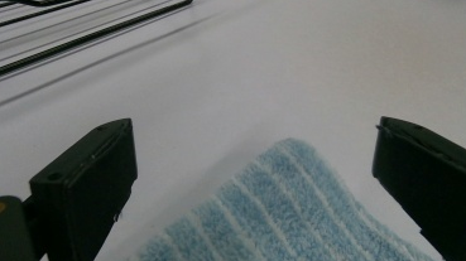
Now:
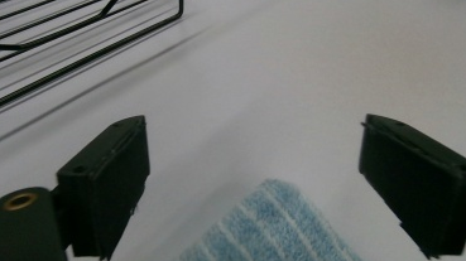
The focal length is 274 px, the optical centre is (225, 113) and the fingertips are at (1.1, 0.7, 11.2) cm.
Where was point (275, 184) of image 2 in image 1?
[290, 141]
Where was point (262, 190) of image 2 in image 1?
[276, 146]
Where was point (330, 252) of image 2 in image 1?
[346, 211]
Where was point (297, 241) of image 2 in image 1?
[313, 196]
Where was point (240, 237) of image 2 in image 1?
[255, 189]
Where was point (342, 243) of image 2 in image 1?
[359, 204]
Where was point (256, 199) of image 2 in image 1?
[271, 154]
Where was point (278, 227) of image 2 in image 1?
[294, 182]
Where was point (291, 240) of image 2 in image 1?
[307, 195]
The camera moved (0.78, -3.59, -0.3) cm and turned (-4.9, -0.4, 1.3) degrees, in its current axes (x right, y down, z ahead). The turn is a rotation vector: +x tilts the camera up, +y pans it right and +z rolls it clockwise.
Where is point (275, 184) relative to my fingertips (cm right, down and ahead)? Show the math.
Same point in image 1: (290, 141)
Lens distortion: small
Without the rotation = (290, 141) rotated by (4.9, 0.4, -1.3) degrees = (292, 116)
Disparity in y = 116 - 184 = -68 px
Pixels from centre = 116 - 113 = 3 px
Depth = (focal length * move down - pixels from centre * move ahead) / disparity = (274 * (-3.59) - 3 * (-0.3)) / (-68) = (-983.66 - (-0.9)) / (-68) = -982.76 / (-68) = 14.5 cm
Right of the camera = (x - centre x) * depth / focal length = (275 - 225) * 14.5 / 274 = 2.6 cm
Down from the camera = (y - centre y) * depth / focal length = (184 - 113) * 14.5 / 274 = 3.8 cm
Offset = (right, down, depth) - fingertips = (2.6, 3.8, 14.5) - (1.1, 0.7, 11.2) = (1.5, 3.1, 3.3) cm
Is that point where the fingertips would close? no
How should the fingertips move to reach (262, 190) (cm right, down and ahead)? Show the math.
Same point in image 1: (276, 146)
Lens distortion: small
Without the rotation = (276, 146) rotated by (4.9, 0.4, -1.3) degrees = (278, 121)
Disparity in y = 121 - 190 = -69 px
Pixels from centre = 121 - 113 = 8 px
Depth = (focal length * move down - pixels from centre * move ahead) / disparity = (274 * (-3.59) - 8 * (-0.3)) / (-69) = (-983.66 - (-2.4)) / (-69) = -981.26 / (-69) = 14.2 cm
Right of the camera = (x - centre x) * depth / focal length = (262 - 225) * 14.2 / 274 = 1.9 cm
Down from the camera = (y - centre y) * depth / focal length = (190 - 113) * 14.2 / 274 = 4.0 cm
Offset = (right, down, depth) - fingertips = (1.9, 4.0, 14.2) - (1.1, 0.7, 11.2) = (0.8, 3.3, 3.0) cm
Is that point where the fingertips would close? no
